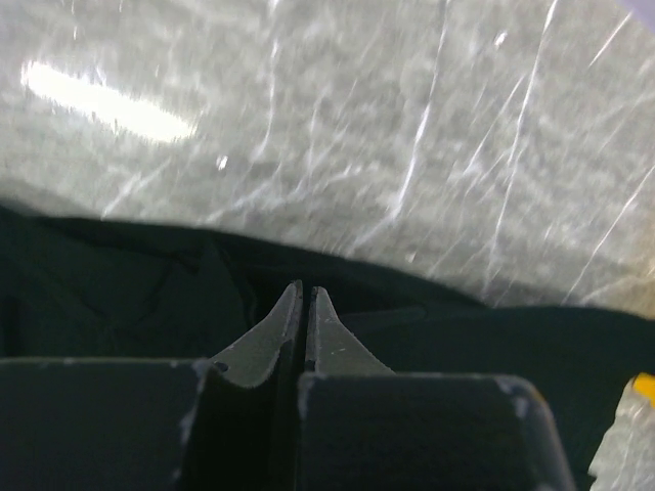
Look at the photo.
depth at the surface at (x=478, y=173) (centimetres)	35.6
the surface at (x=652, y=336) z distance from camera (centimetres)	47.3
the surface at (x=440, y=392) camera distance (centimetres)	3.3
